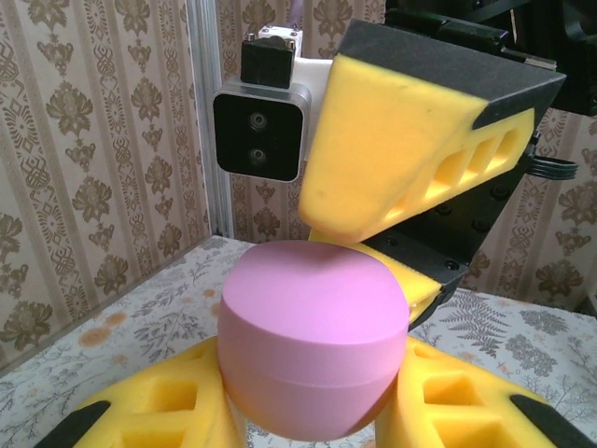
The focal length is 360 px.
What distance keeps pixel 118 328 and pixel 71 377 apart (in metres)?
0.092

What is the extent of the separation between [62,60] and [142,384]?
571 mm

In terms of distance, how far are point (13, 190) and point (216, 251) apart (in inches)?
14.01

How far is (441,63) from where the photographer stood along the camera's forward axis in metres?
0.082

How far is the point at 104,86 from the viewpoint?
1.793ft

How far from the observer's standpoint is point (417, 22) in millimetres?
124

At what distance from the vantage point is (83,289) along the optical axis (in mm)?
572

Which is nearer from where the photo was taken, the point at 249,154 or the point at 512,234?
the point at 249,154

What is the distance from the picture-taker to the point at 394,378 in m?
0.067

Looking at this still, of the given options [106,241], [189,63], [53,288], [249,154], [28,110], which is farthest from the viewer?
[189,63]

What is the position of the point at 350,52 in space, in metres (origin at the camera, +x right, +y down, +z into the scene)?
(0.011, -0.039, 0.082)

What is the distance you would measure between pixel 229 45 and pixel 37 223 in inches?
18.03

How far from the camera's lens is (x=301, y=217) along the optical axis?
7.8 cm

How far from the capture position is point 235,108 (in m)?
0.156

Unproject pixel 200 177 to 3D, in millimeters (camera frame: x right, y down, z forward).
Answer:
(-221, -102, 789)

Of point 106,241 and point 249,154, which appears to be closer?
point 249,154

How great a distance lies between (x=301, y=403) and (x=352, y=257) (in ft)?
0.110

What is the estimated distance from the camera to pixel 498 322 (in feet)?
1.764

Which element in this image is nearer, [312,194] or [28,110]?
[312,194]

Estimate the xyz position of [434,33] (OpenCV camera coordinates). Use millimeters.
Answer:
(45, -65, 121)

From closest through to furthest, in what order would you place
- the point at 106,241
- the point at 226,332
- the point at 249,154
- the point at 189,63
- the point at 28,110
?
the point at 226,332
the point at 249,154
the point at 28,110
the point at 106,241
the point at 189,63

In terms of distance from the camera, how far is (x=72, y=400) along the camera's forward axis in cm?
41.3

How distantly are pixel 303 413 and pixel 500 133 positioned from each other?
2.86 inches
